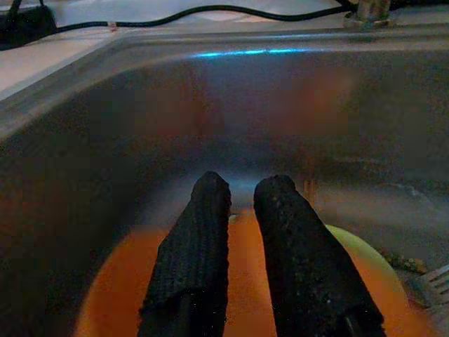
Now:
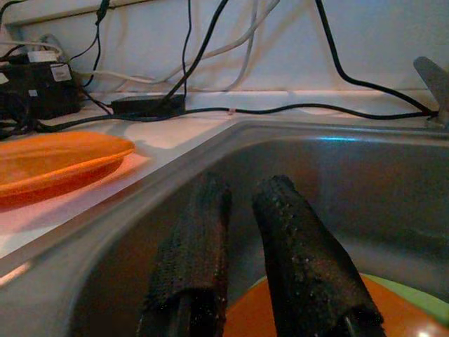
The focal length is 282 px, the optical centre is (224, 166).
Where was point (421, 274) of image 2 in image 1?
[337, 202]
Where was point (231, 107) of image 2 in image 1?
[110, 19]
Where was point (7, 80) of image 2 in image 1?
out of view
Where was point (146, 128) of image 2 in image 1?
out of view
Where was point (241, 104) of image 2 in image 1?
[126, 15]
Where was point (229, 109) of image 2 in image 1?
[108, 23]
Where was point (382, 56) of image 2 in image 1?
out of view
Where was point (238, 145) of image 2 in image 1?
[103, 76]
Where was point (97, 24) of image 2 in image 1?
out of view
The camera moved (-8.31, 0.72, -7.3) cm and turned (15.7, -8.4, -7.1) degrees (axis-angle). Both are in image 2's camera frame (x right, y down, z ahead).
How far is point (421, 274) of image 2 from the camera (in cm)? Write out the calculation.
Same point in image 1: (337, 202)
Lens distortion: small
Without the rotation = (337, 202) rotated by (-15.7, 8.4, 7.1) degrees = (390, 311)
Disparity in y = 311 - 274 = 37 px
Pixels from centre = 311 - 166 = 145 px
Depth = (focal length × move down - pixels from centre × move ahead) / disparity = (282 × 0.72 - 145 × (-7.3)) / 37 = (203.04 - (-1058.5)) / 37 = 1261.54 / 37 = 34.1 cm
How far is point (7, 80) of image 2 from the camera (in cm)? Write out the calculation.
Same point in image 1: out of view, so can't triangulate
Estimated depth ≈ 56.6 cm
